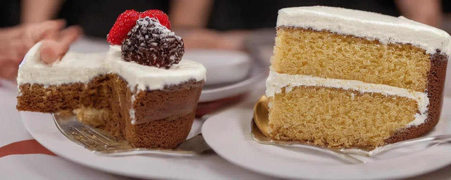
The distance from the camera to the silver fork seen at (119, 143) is 0.32 m.
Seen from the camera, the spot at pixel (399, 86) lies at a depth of 0.32 m.
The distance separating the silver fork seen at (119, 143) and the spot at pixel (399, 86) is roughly 0.18 m.
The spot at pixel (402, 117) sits 0.33 m from the camera.
